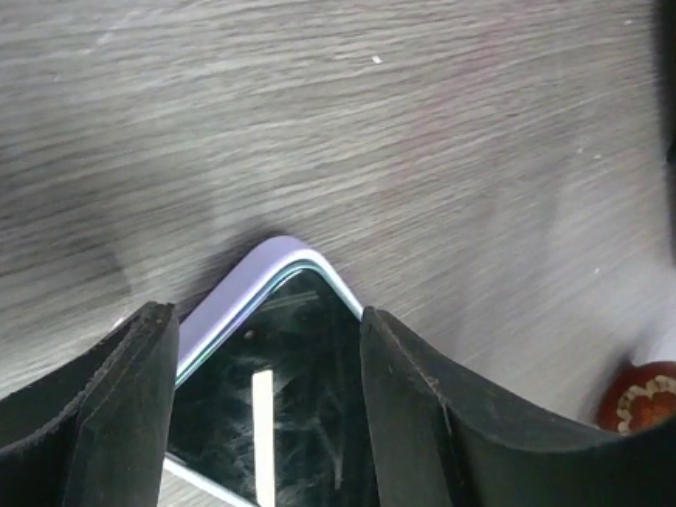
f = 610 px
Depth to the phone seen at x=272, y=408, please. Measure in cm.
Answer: 19.4 cm.
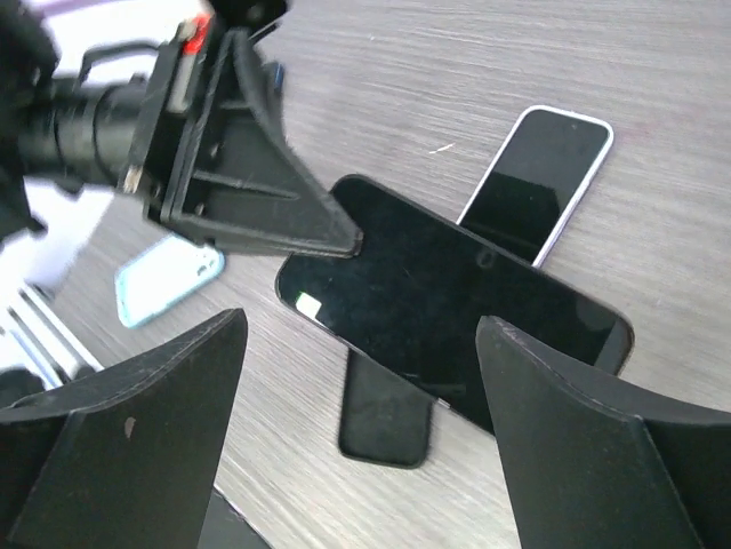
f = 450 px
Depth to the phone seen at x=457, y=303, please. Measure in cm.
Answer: 18.6 cm.
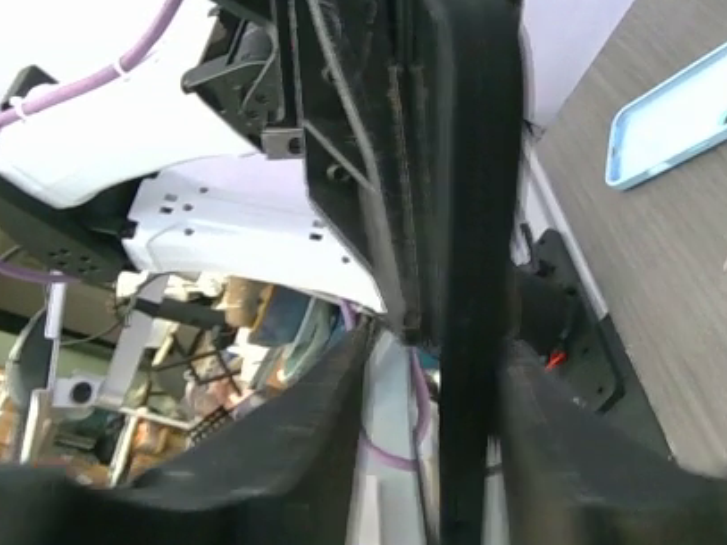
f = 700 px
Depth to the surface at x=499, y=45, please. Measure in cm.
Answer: 9.8 cm.
